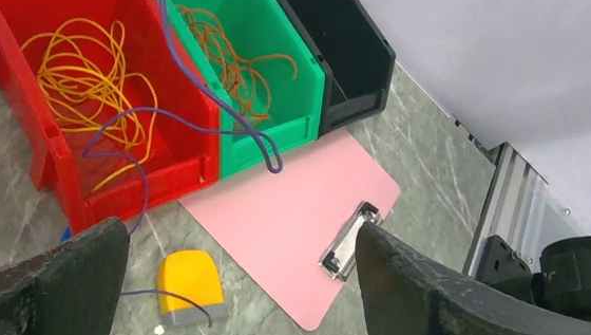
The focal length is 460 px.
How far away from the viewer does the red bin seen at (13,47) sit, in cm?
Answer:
26.0
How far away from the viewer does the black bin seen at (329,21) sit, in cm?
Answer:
52.2
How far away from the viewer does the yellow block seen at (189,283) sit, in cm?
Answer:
31.8
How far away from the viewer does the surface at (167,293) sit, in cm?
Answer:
30.6
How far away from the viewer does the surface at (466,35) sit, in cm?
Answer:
64.2
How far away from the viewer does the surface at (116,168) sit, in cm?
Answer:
34.1
